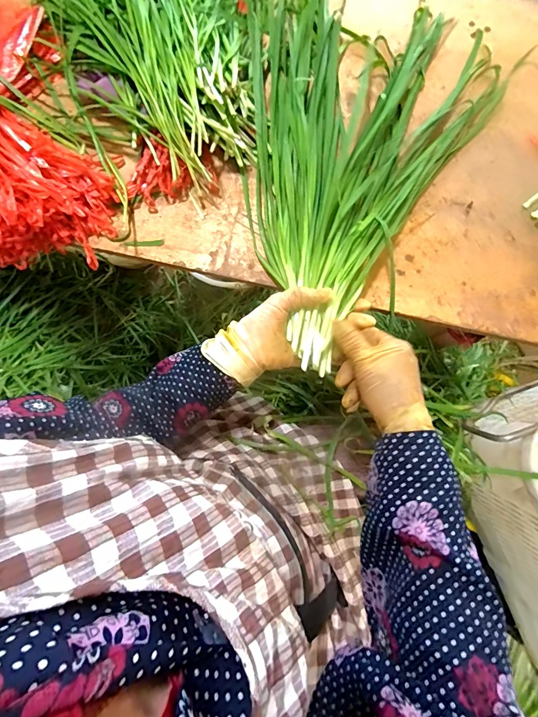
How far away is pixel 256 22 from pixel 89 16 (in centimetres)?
19.6

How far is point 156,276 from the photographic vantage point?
103.6cm

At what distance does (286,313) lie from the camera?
14.45 inches

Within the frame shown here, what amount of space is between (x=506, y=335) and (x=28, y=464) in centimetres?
46.3

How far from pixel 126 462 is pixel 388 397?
21.5 cm

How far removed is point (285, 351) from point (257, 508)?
0.17 meters

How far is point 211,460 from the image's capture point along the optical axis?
1.364 ft

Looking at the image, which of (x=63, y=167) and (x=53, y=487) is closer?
(x=53, y=487)

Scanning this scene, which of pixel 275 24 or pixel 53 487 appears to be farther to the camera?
pixel 275 24

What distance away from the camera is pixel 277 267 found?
39.1 centimetres

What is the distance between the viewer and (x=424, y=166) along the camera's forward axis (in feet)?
1.28

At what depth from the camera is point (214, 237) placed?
41.2 cm

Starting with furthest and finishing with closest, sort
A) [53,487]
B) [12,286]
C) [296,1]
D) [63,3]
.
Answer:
[12,286]
[296,1]
[63,3]
[53,487]

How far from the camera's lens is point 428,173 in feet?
1.30

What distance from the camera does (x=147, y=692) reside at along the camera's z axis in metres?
0.17

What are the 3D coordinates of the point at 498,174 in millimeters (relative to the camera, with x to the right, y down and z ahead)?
(281, -228, 413)

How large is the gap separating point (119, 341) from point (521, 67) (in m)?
0.94

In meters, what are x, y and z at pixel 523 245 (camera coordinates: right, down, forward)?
(0.301, -0.136, 0.408)

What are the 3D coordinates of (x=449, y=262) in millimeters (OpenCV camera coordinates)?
(213, -116, 408)

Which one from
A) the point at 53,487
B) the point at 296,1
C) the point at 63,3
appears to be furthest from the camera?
the point at 296,1

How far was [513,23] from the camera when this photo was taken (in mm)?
429

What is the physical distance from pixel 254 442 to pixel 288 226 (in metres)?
0.28

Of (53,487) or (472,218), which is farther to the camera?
(472,218)
